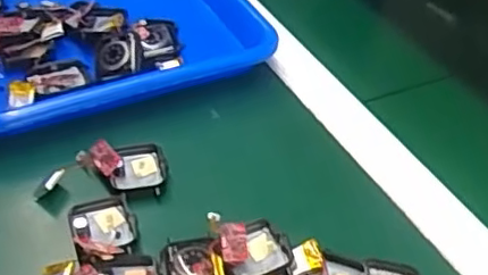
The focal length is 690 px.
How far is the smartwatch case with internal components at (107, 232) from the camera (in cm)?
43.0
